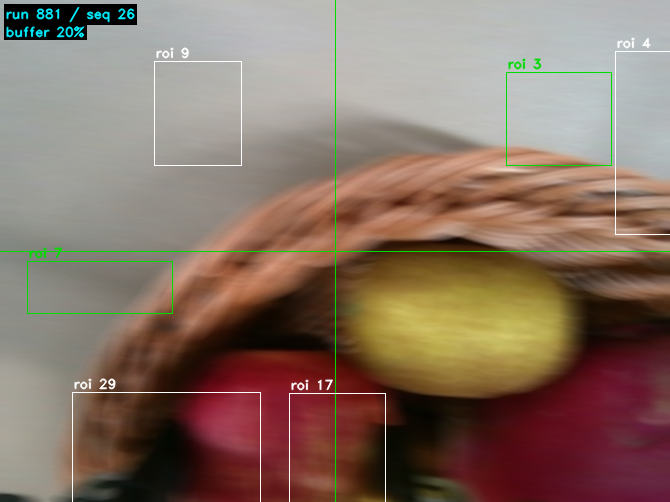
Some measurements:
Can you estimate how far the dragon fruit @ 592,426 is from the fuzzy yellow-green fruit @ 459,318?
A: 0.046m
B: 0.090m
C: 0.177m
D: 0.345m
A: 0.046m

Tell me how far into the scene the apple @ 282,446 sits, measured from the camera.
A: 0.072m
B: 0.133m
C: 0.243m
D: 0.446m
B: 0.133m

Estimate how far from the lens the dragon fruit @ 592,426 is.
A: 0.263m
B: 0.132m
B: 0.132m

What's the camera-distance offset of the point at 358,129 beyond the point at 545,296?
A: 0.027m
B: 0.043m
B: 0.043m

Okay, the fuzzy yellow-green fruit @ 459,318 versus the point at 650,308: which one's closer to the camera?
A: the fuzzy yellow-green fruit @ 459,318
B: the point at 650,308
A: the fuzzy yellow-green fruit @ 459,318

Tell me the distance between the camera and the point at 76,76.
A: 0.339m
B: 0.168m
B: 0.168m

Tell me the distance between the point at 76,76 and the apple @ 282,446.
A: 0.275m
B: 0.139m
B: 0.139m

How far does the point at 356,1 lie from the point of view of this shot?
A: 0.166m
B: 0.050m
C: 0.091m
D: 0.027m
A: 0.166m

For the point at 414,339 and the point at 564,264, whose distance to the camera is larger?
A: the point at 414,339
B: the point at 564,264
B: the point at 564,264

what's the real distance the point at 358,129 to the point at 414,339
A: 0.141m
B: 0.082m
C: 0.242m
B: 0.082m

